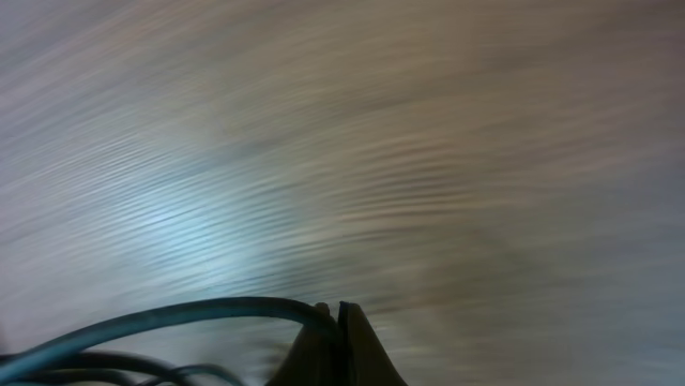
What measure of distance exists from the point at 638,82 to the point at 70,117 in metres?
0.258

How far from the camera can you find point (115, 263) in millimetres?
172

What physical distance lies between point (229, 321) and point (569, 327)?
0.426 feet

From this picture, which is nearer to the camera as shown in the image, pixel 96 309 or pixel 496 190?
pixel 496 190

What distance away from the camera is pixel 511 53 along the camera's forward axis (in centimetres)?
12.7

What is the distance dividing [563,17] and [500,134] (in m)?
0.047

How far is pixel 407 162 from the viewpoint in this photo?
13.5 centimetres

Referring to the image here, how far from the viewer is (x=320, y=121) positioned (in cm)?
14.6

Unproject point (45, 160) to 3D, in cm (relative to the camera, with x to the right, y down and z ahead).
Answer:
(-16.3, -1.8, 19.1)

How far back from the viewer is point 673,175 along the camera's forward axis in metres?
0.110

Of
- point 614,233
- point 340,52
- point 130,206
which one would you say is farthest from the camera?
point 130,206

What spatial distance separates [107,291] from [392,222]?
146mm

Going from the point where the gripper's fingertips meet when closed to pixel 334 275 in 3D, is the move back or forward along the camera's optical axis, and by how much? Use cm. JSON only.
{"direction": "forward", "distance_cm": 4.5}

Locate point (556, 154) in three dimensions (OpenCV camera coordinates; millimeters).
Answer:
(76, -13, 120)

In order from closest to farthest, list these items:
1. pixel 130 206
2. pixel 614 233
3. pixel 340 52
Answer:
pixel 614 233
pixel 340 52
pixel 130 206

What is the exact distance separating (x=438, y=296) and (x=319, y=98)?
92 mm

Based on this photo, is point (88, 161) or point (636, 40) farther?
point (88, 161)

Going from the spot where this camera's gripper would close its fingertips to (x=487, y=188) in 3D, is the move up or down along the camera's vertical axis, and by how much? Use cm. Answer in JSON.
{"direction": "up", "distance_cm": 3.6}

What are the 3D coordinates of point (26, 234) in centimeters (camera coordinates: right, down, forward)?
(-17.4, 2.3, 19.1)

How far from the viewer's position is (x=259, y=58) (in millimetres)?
157

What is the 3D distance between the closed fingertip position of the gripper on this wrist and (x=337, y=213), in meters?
0.053

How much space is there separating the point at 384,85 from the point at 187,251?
11.5 cm

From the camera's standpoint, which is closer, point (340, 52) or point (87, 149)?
point (340, 52)

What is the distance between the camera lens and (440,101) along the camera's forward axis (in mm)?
133

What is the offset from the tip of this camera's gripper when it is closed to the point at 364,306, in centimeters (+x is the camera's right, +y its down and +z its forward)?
(1.0, 0.9, 4.0)

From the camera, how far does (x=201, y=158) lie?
162 millimetres

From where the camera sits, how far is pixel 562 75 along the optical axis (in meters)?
0.121
